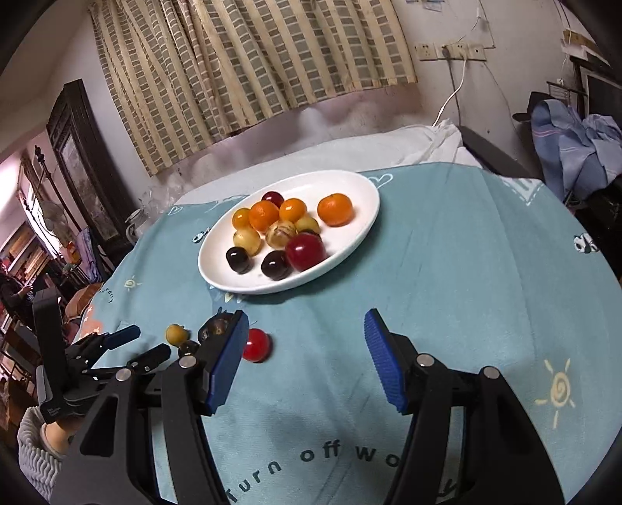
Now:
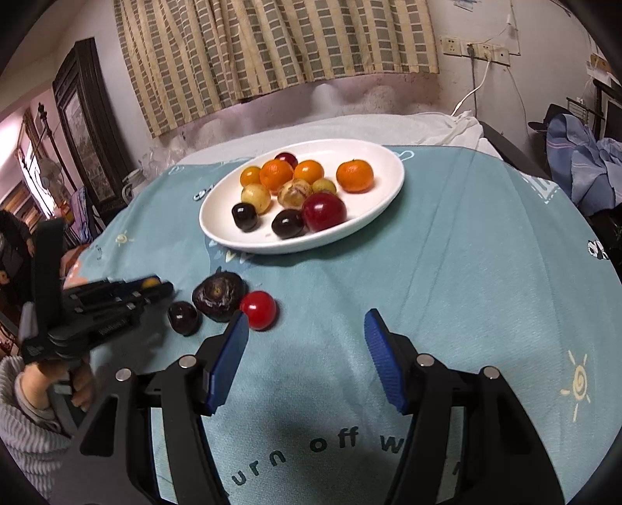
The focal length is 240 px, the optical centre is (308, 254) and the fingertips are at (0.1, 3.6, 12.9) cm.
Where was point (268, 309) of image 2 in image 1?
[262, 344]
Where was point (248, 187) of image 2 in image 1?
[238, 232]
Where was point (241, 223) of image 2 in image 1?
[235, 266]
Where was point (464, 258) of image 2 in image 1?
[436, 282]
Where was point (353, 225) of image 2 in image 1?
[334, 260]
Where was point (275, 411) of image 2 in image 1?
[271, 429]
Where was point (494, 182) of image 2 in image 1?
[470, 195]
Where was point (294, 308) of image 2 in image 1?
[284, 341]
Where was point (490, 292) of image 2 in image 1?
[460, 313]
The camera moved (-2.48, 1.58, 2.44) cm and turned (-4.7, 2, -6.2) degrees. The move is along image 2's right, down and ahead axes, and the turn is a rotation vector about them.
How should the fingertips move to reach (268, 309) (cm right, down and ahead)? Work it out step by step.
In image 1: (262, 344)
Lens distortion: too large to triangulate
Estimated depth ≈ 17.3 cm
Right of the camera ≈ -3.0 cm
Down from the camera ≈ 4.1 cm
From the fingertips = (right, down, depth) - fingertips = (-3.0, 4.1, 17.3) - (0.1, 3.6, 12.9) = (-3.1, 0.5, 4.4) cm
Would closing now pinch that exact spot? no
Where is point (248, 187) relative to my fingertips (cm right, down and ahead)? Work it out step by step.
In image 1: (238, 232)
Lens distortion: too large to triangulate
Estimated depth ≈ 27.0 cm
Right of the camera ≈ -7.1 cm
Down from the camera ≈ -7.8 cm
From the fingertips = (right, down, depth) - fingertips = (-7.1, -7.8, 27.0) - (0.1, 3.6, 12.9) = (-7.2, -11.4, 14.1) cm
Would closing now pinch that exact spot? no
